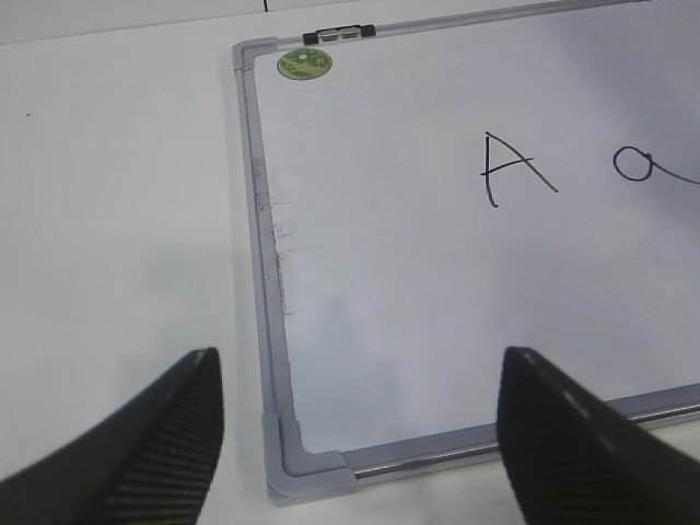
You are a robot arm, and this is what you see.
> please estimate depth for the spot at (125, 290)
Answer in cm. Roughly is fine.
The distance between the lens and the spot at (125, 290) is 38 centimeters.
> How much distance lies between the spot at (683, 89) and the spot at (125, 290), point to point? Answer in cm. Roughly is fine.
Straight-line distance, the spot at (683, 89) to the spot at (125, 290): 49 centimeters.
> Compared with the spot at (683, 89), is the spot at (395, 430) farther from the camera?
no
